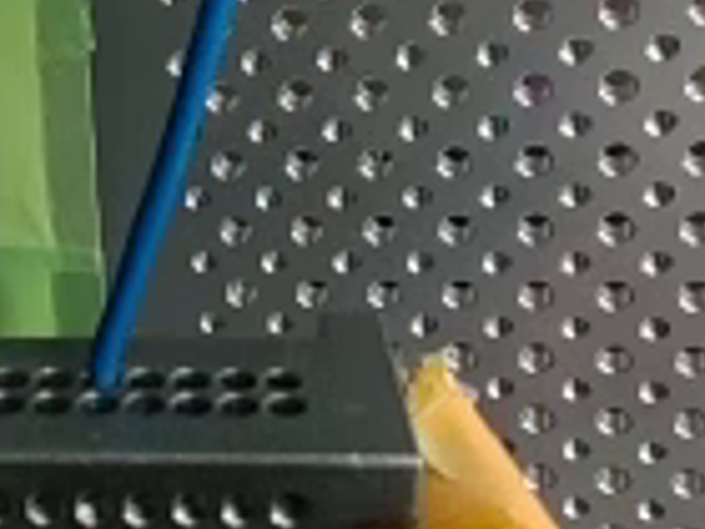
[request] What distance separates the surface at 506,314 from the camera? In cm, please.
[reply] It's roughly 43 cm from the lens.
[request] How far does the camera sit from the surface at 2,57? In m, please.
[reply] It's roughly 0.40 m from the lens.
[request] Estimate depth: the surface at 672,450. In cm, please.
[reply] 44 cm.
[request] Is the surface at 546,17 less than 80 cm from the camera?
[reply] yes
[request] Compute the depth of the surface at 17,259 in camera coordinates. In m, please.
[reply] Estimated at 0.43 m.
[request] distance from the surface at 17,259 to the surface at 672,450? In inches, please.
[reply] I'd say 8 in.
